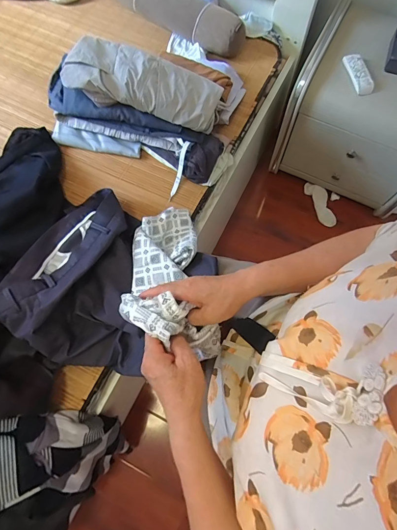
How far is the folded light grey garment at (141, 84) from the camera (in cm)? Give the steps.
Endpoints: (63, 60), (219, 103)
Real span ≈ 39.8 cm
Span in pixels = √((219 - 63)² + (103 - 60)²) = 162 px
Focal length ≈ 320 px
Distance from the camera = focal length · real span / span in pixels = 320 · 39.8 / 162 = 78.6 cm
